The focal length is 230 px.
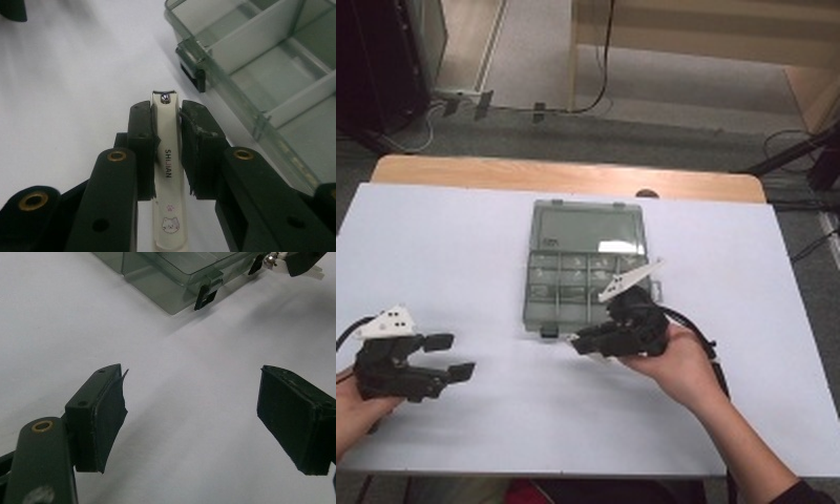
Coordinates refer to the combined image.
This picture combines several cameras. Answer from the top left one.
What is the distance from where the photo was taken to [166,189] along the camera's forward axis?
3.80 inches

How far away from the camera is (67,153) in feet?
0.588

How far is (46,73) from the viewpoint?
0.215 m

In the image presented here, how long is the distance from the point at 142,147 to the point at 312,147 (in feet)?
0.365

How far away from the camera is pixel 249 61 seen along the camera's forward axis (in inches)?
6.52

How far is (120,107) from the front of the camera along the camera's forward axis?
18.1 centimetres

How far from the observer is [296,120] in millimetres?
146

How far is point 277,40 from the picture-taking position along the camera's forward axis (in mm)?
160

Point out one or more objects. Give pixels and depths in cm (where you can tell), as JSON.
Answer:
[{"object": "clear compartment box", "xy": [264, 68]}, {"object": "white nail clipper", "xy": [166, 173], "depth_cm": 9.8}]

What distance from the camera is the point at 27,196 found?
5.6 cm

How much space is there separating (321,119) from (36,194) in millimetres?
154

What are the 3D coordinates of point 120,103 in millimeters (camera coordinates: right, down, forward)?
(-39, -18, 182)

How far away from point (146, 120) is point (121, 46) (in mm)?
133

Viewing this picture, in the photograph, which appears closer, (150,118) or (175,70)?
(150,118)

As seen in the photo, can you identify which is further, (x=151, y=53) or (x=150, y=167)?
(x=151, y=53)

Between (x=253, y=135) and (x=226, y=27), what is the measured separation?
8.9 cm

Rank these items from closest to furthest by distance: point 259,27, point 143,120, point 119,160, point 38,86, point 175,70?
point 119,160 < point 143,120 < point 259,27 < point 175,70 < point 38,86

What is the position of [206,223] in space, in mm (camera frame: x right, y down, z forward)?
(23, 59, 139)
